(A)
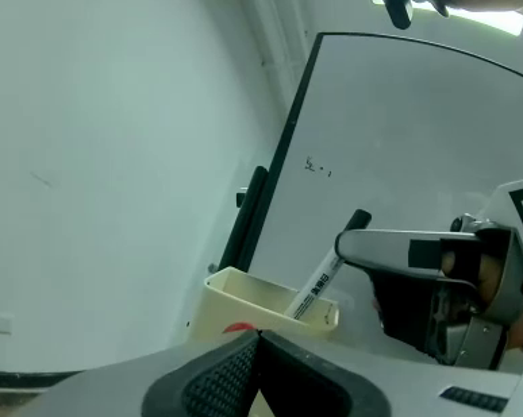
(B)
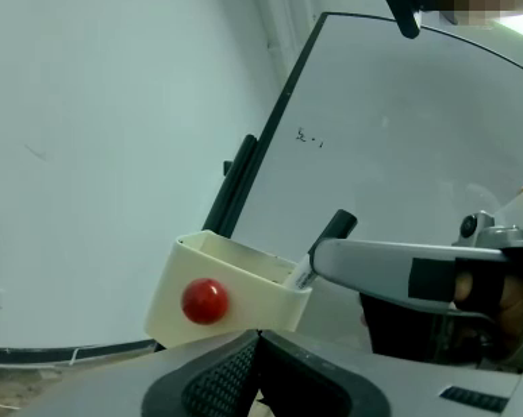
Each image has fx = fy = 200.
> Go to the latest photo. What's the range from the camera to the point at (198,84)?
~148.5 cm
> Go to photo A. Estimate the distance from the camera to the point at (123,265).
~109.9 cm
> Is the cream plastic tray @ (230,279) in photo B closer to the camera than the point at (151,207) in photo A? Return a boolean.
true
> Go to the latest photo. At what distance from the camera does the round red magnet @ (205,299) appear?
~11.4 cm
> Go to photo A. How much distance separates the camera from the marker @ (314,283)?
~16.9 cm
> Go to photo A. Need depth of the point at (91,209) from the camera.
~92.0 cm
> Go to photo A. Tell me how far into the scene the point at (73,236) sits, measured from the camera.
~83.5 cm
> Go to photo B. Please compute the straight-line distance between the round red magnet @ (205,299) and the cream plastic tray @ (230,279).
~2.5 cm
